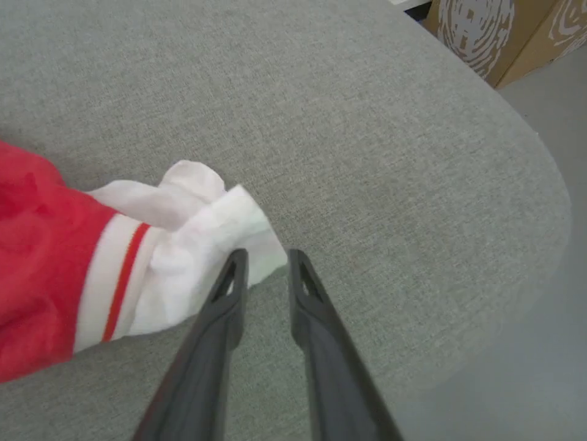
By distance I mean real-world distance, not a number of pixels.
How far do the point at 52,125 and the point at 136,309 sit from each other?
5.49 inches

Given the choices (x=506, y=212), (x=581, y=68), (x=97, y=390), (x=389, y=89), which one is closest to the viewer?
(x=97, y=390)

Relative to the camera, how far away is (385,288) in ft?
0.508

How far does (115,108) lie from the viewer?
17.8cm

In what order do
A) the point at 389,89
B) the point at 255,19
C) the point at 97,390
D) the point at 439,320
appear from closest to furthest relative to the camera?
the point at 97,390 → the point at 439,320 → the point at 389,89 → the point at 255,19

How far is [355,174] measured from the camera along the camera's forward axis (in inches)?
6.82

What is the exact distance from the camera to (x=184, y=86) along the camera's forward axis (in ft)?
0.618

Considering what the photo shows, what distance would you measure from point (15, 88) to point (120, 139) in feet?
0.315

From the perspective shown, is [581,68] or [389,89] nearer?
[389,89]

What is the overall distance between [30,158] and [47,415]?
4.58 inches

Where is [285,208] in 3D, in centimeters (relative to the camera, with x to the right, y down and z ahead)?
(-0.5, -0.6, 16.2)

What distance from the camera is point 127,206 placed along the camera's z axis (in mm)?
134

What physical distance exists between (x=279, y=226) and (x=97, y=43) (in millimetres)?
195

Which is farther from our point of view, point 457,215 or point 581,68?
point 581,68

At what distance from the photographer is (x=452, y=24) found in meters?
0.673

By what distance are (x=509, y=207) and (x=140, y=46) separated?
258mm

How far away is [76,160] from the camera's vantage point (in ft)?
0.528

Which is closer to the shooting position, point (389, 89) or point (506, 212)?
point (506, 212)

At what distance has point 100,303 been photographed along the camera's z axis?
10.6 cm

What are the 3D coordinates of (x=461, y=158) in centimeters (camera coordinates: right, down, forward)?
(9.8, -3.7, 18.5)

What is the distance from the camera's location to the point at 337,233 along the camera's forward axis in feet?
0.527

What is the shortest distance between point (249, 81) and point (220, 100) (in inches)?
0.98

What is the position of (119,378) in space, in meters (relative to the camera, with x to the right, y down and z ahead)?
(-0.080, 0.072, 0.131)
